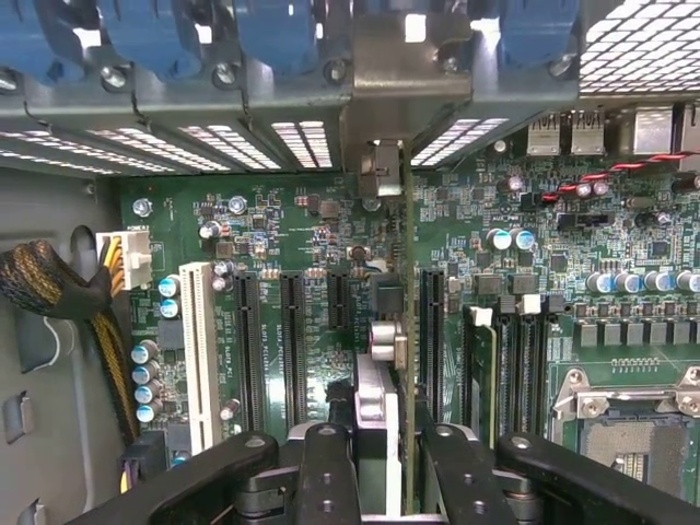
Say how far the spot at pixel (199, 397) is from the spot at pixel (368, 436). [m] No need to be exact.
0.10 m
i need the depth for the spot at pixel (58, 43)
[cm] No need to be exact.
7 cm
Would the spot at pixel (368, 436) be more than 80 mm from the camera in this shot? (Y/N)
Y
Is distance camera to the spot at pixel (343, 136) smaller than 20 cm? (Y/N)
Y
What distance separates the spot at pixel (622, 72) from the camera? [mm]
128 mm
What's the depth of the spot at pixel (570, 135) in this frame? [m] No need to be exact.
0.17 m
